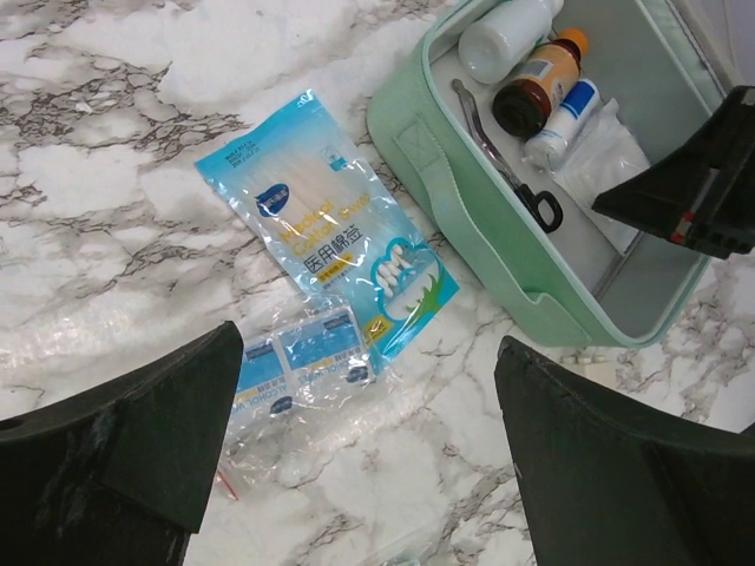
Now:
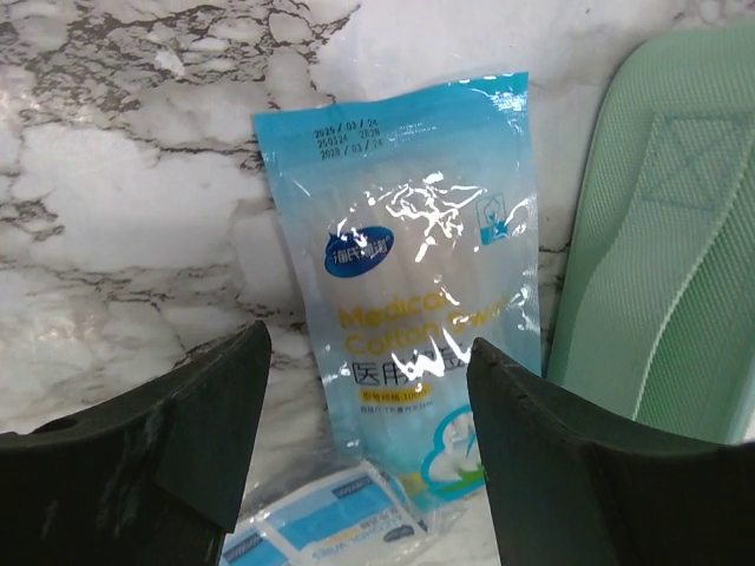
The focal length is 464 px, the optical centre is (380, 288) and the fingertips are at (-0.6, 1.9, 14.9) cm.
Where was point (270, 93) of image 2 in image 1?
[139, 110]
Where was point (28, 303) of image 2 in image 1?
[35, 241]
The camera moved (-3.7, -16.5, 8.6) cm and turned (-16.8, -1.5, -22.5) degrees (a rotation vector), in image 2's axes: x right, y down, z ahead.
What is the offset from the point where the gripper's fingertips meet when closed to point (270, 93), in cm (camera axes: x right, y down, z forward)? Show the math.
Same point in image 1: (139, 110)
Lens distortion: small
Without the rotation = (139, 110) rotated by (16.8, 1.5, 22.5) degrees = (238, -166)
Shift in y = -166 - 93 = -259 px
Pixels from centre = -166 - 288 = -454 px
Depth = (focal length · move down - pixels from centre · move ahead) / shift = (464 · (-16.5) - (-454) · 8.6) / (-259) = (-7656 - (-3904.4)) / (-259) = -3751.6 / (-259) = 14.5 cm
Right of the camera = (x - centre x) · depth / focal length = (270 - 380) · 14.5 / 464 = -3.4 cm
Down from the camera = (y - centre y) · depth / focal length = (93 - 288) · 14.5 / 464 = -6.1 cm
From the fingertips = (right, down, depth) - fingertips = (-3.4, -6.1, 14.5) - (-0.6, 1.9, 14.9) = (-2.8, -8.0, -0.4) cm
Between the fingers? no
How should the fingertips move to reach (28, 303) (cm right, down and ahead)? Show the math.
Same point in image 1: (35, 241)
Lens distortion: small
Without the rotation = (35, 241) rotated by (16.8, 1.5, 22.5) degrees = (89, -45)
Shift in y = -45 - 303 = -348 px
Pixels from centre = -45 - 288 = -333 px
Depth = (focal length · move down - pixels from centre · move ahead) / shift = (464 · (-16.5) - (-333) · 8.6) / (-348) = (-7656 - (-2863.8)) / (-348) = -4792.2 / (-348) = 13.8 cm
Right of the camera = (x - centre x) · depth / focal length = (28 - 380) · 13.8 / 464 = -10.5 cm
Down from the camera = (y - centre y) · depth / focal length = (303 - 288) · 13.8 / 464 = 0.4 cm
From the fingertips = (right, down, depth) - fingertips = (-10.5, 0.4, 13.8) - (-0.6, 1.9, 14.9) = (-9.9, -1.5, -1.1) cm
Between the fingers? no
